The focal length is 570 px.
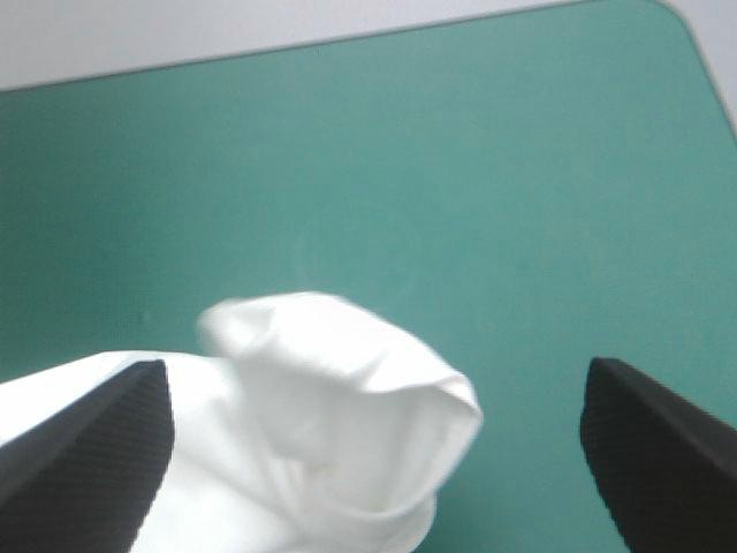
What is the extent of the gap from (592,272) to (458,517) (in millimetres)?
132

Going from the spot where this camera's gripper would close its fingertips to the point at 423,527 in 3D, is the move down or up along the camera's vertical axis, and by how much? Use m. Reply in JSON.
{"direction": "down", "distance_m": 0.084}

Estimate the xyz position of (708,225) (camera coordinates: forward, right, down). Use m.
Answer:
(0.293, 0.174, -0.012)

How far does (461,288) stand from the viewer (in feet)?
0.92

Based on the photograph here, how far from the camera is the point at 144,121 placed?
1.009 ft

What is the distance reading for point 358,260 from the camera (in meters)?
0.28

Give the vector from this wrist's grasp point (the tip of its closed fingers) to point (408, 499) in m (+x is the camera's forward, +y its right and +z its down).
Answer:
(0.113, 0.015, 0.071)

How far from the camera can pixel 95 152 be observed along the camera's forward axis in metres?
0.30

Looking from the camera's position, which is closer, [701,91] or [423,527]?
[423,527]

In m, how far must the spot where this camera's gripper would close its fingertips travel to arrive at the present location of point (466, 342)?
0.16

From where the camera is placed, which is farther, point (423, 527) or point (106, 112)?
point (106, 112)

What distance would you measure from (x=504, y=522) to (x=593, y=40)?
262 mm

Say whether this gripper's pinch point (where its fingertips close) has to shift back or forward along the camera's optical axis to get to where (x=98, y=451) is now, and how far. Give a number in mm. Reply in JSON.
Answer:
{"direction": "back", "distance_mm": 29}

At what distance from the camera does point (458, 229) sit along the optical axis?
290mm

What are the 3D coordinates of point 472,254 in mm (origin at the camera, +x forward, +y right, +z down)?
(286, 53, 2)

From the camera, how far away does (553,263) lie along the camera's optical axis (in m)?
0.28

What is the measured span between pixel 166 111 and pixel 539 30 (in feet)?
0.71

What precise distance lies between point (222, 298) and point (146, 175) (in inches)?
3.12

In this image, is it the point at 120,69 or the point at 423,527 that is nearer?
the point at 423,527

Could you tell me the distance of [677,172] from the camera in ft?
0.99

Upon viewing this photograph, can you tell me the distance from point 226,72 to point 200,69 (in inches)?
0.56

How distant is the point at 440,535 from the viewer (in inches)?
9.57

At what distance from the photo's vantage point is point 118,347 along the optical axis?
0.27 metres

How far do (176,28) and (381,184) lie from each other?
0.15m

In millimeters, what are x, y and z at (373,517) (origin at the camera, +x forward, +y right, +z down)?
(232, 3, 108)
